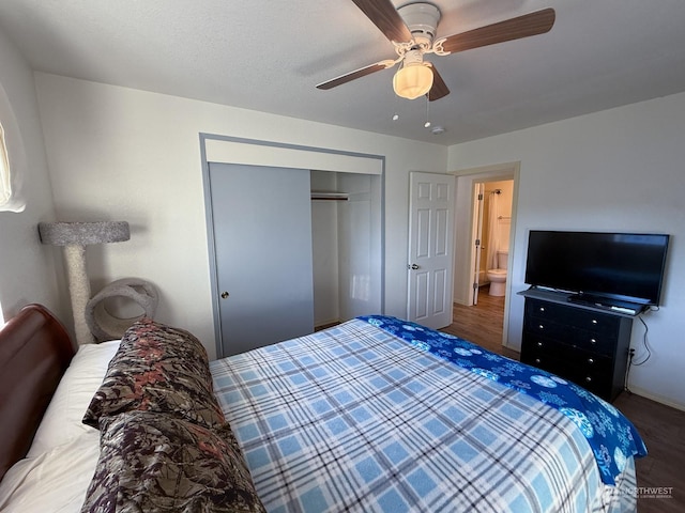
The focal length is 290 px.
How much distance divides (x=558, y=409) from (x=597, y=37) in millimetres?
1798

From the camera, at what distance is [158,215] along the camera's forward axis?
212 centimetres

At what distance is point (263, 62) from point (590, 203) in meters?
2.97

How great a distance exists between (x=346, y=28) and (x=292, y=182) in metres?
1.49

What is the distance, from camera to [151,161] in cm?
206

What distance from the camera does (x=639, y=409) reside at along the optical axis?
227 centimetres

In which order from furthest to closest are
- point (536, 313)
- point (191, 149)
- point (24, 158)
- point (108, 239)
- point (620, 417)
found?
point (536, 313) > point (191, 149) > point (108, 239) > point (620, 417) > point (24, 158)

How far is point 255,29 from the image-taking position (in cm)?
137

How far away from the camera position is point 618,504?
3.84 ft

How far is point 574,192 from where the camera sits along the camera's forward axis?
2.71 m

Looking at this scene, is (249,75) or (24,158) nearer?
(24,158)

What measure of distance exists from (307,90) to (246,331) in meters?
2.06

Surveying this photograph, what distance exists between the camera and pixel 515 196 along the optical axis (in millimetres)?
3145

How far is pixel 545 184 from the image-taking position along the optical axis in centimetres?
290

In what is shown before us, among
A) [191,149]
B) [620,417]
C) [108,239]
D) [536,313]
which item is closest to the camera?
[620,417]

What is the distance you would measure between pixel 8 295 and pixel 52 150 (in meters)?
1.14

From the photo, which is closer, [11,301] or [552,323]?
[11,301]

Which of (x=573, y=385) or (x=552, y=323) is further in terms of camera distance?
(x=552, y=323)

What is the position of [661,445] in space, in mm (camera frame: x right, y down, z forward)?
(2145, 1268, 1919)

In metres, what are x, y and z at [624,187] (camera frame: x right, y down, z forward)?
(2.40, -0.59, 2.43)

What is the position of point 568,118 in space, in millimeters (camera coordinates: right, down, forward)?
(2109, -1291, 2662)

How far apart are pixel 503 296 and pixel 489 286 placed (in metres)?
0.48

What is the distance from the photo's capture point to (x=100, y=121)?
1.90m
